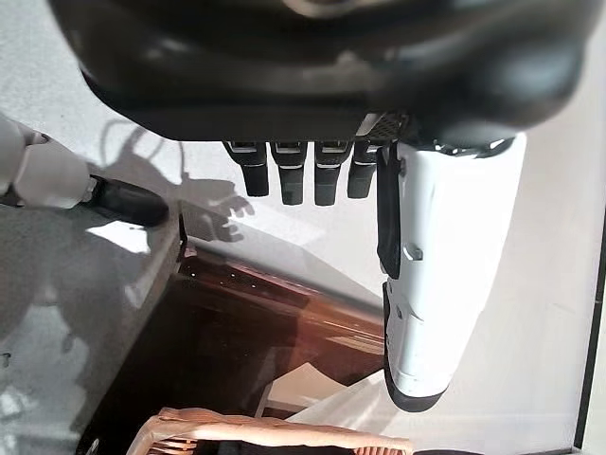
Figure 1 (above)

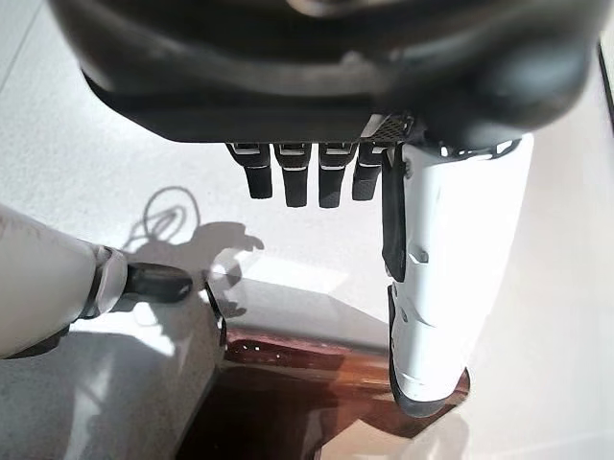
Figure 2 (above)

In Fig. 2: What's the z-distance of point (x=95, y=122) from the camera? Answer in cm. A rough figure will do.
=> It's roughly 55 cm from the lens.
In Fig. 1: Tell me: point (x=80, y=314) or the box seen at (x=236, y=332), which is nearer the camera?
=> It looks like the box seen at (x=236, y=332) is nearer.
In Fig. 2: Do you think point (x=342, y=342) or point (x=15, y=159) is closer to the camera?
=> Point (x=342, y=342) is closer.
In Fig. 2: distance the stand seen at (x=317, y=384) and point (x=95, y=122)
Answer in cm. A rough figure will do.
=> About 58 cm.
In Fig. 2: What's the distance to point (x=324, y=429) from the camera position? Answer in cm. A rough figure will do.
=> It's about 29 cm away.
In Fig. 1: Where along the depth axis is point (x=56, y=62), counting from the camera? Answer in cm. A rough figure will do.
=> The camera is 48 cm from point (x=56, y=62).
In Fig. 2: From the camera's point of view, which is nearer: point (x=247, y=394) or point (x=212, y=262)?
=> Point (x=247, y=394), by the look of it.
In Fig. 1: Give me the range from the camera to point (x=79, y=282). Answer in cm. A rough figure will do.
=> 50 cm or so.
